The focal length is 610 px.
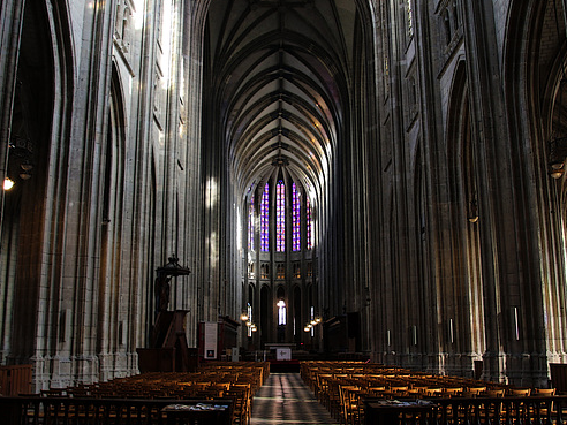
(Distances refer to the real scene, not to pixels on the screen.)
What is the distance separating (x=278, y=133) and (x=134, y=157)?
4613cm

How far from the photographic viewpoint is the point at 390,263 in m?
29.0

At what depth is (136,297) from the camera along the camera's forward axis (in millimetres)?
20538

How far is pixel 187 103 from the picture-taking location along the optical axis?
32.8 meters

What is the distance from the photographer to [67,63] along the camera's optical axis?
48.7 ft

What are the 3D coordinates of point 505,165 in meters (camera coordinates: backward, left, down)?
(-14.95, -5.37, -1.14)

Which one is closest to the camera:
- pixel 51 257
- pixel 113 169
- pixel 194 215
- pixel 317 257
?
pixel 51 257

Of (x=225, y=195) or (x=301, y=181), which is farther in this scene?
(x=301, y=181)

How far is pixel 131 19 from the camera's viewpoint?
20.9 m

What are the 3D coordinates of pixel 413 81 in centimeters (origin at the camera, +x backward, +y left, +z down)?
(-2536, -534, -542)

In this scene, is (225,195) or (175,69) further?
(225,195)

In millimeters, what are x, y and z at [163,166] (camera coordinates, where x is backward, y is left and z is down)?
(-25939, 5120, -1959)

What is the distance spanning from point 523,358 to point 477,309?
5558 mm

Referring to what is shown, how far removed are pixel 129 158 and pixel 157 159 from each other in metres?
5.05

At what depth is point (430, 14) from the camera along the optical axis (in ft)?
70.5

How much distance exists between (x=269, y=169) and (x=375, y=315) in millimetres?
47404

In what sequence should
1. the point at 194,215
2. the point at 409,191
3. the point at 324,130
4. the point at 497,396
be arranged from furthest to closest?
1. the point at 324,130
2. the point at 194,215
3. the point at 409,191
4. the point at 497,396

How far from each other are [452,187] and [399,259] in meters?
6.94

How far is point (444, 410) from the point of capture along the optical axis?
27.4ft

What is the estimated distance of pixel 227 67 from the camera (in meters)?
45.8

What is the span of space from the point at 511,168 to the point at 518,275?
254 cm

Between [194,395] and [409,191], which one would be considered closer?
[194,395]

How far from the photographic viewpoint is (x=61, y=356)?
1372 centimetres
